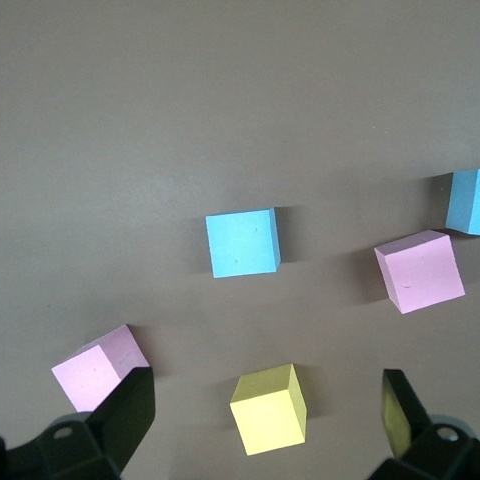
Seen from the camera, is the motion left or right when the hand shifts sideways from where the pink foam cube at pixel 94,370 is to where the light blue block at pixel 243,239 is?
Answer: right
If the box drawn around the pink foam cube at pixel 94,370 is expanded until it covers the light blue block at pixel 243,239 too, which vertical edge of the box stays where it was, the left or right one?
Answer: left
